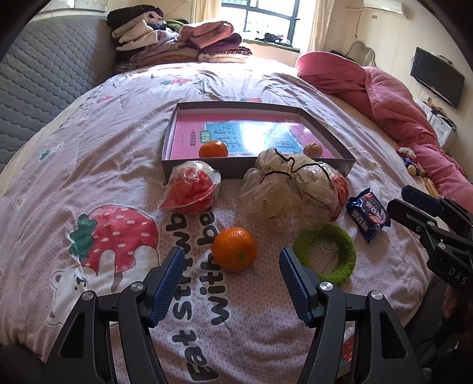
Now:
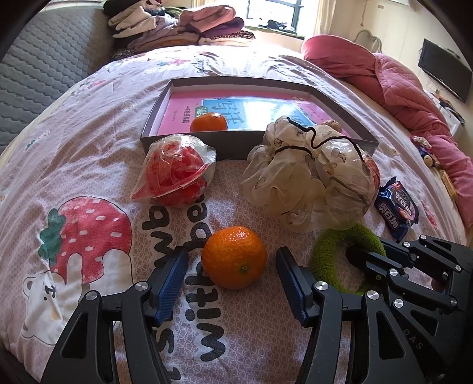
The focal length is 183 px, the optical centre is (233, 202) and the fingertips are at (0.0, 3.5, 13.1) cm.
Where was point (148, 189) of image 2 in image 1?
[174, 201]
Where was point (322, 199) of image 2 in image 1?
[298, 208]
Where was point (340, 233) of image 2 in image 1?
[313, 233]
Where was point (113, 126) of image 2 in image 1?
[129, 145]
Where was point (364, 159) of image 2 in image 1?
[332, 178]
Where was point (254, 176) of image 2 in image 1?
[249, 192]
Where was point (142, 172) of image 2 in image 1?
[169, 189]
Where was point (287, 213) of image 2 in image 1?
[273, 217]
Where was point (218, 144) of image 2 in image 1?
[222, 167]
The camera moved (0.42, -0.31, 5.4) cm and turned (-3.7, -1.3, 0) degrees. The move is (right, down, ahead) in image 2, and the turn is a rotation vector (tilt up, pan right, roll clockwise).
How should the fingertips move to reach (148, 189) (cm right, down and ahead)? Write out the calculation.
Match in image 1: (174, 201)
Lens distortion: too large to triangulate
Depth ≈ 11.1 cm
Right of the camera ≈ -5.6 cm
Down from the camera ≈ -0.9 cm
From the fingertips = (right, down, depth) − fingertips = (-5.6, -0.9, 11.1) − (0.0, 3.5, 13.1) = (-5.6, -4.4, -2.0) cm
Between the fingers? no
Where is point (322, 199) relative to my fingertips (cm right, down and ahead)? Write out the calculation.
Match in image 1: (298, 208)
Lens distortion: too large to triangulate
Depth ≈ 11.5 cm
Right of the camera ≈ 6.1 cm
Down from the camera ≈ -0.2 cm
From the fingertips = (right, down, depth) − fingertips = (6.1, -0.2, 11.5) − (0.0, 3.5, 13.1) = (6.1, -3.7, -1.6) cm
Between the fingers? no
